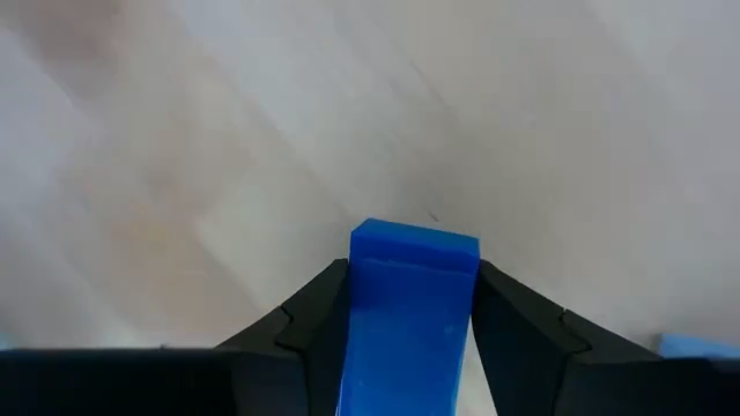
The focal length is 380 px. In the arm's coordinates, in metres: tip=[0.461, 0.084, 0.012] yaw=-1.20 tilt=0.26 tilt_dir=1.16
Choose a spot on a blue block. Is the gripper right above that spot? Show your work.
Blue block: pixel (413, 302)
Spot straight below the gripper: (408, 277)
Error right in the image ≈ 0.003 m
Error up in the image ≈ -0.002 m
Image right, in the arm's axes = (cos(yaw), sin(yaw)) = (cos(-1.20), sin(-1.20)) = (0.362, -0.932)
Image up, in the arm's axes = (-sin(yaw), cos(yaw)) = (0.932, 0.362)
Move = error right × image right + error up × image up = 0.003 × (0.362, -0.932) + (-0.002) × (0.932, 0.362) = (-0.001, -0.004) m
New position = tip + move = (0.461, 0.084) + (-0.001, -0.004) = (0.460, 0.080) m
Length of the move = √((-0.001)² + (-0.004)²) = 0.004 m
Lined up (within 0.02 m)? 0.004 < 0.02, so yes
